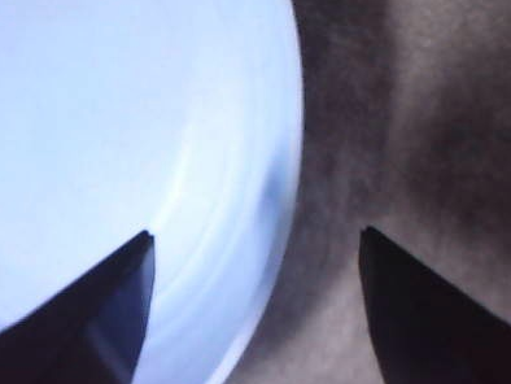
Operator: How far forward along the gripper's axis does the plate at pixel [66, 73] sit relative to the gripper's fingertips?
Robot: 7 centimeters
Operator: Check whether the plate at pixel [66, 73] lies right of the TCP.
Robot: no
